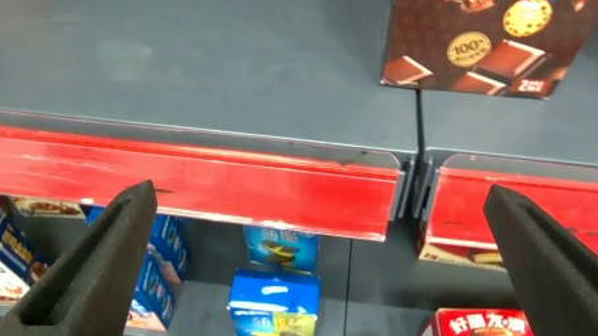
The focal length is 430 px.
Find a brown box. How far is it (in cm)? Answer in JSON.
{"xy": [485, 26], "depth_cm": 20.0}
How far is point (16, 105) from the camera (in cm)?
23.2
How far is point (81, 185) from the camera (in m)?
0.238
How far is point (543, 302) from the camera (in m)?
0.096
